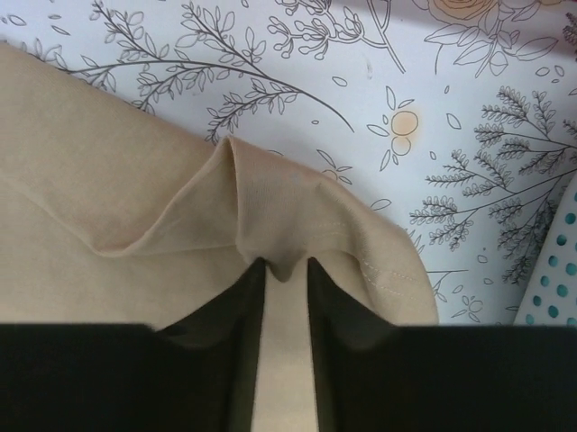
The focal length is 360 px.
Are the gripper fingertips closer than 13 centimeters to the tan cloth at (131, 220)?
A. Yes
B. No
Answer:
A
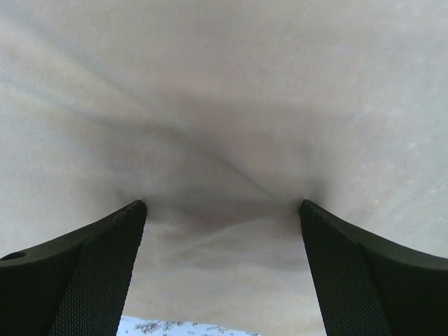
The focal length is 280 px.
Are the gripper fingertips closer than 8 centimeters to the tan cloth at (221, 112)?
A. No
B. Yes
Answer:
B
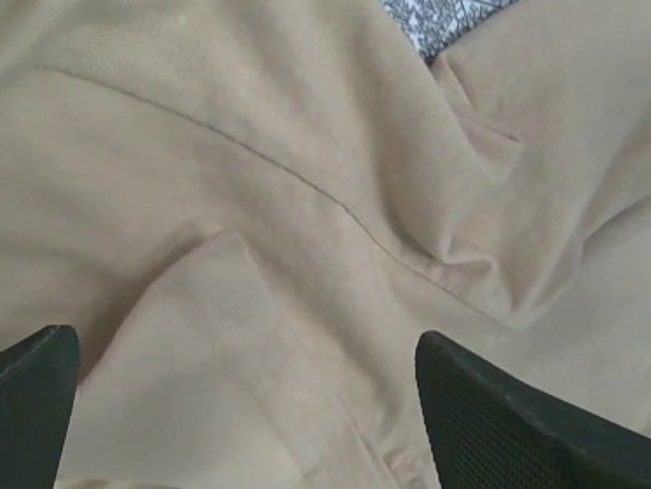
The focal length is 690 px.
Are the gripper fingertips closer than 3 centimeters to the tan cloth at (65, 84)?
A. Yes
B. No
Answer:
B
